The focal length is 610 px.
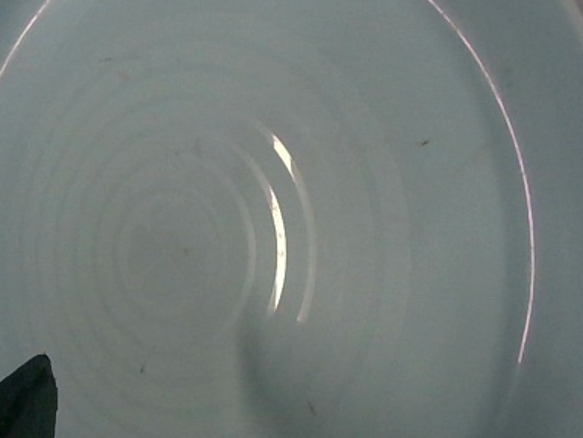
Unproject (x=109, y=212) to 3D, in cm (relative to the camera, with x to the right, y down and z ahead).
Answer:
(-4.4, -0.1, 14.3)

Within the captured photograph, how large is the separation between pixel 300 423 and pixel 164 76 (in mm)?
81

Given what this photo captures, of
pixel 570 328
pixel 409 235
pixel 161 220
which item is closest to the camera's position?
pixel 570 328

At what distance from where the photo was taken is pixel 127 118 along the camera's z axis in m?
0.142

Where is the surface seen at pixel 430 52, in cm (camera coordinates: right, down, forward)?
(2.4, -2.9, 10.8)

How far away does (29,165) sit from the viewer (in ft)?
0.513

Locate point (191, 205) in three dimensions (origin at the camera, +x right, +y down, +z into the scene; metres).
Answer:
(-0.022, -0.003, 0.131)

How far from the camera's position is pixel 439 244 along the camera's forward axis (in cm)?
10.6

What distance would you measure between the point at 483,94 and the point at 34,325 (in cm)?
11.9

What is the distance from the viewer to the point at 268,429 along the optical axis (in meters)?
0.119

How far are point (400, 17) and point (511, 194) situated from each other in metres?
0.038

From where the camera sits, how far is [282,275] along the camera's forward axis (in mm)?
120

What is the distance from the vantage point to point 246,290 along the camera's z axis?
0.406ft

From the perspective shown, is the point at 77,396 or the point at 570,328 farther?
the point at 77,396

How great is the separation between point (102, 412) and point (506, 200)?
10.1cm

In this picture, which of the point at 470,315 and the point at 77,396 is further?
the point at 77,396

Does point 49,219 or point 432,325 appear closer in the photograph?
point 432,325

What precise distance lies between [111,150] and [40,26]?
0.130 feet

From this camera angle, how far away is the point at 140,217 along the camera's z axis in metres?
0.138

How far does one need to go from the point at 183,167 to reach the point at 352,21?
4.6 centimetres

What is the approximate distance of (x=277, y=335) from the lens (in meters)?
0.120

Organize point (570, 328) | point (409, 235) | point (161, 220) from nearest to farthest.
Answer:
point (570, 328) → point (409, 235) → point (161, 220)

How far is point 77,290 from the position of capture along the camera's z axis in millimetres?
146
